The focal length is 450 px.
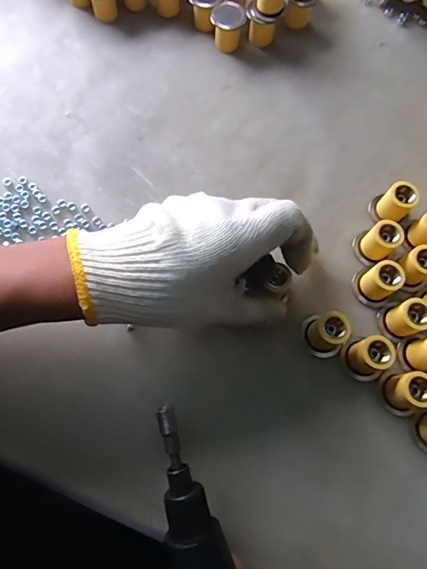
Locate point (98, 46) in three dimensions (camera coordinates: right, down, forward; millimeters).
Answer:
(-108, -224, 402)

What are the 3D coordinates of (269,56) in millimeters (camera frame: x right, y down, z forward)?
(53, -213, 403)

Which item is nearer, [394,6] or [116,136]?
[116,136]

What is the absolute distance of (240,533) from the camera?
0.973 feet

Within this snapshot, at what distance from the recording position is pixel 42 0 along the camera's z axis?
0.42 m

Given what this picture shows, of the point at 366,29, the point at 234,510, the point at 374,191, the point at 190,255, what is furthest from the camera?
the point at 366,29

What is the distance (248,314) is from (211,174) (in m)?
0.13

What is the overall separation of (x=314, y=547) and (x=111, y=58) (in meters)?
0.42

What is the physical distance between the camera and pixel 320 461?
1.020ft

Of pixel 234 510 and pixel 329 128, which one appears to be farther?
pixel 329 128

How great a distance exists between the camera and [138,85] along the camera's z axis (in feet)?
1.27

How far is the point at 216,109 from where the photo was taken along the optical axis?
38.1 cm

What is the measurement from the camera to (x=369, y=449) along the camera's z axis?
0.31 m

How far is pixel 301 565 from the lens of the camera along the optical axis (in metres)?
0.29

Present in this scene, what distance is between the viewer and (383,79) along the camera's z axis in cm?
39.4

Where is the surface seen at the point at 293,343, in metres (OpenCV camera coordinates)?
(0.059, 0.043, 0.333)

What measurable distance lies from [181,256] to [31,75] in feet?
0.85

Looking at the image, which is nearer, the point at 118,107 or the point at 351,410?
the point at 351,410

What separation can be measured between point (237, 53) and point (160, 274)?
265mm

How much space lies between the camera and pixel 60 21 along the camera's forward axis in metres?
0.41

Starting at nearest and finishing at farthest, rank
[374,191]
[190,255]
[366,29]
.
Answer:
[190,255] < [374,191] < [366,29]

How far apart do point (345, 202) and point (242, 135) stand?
0.341 ft

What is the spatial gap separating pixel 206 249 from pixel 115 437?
5.82 inches
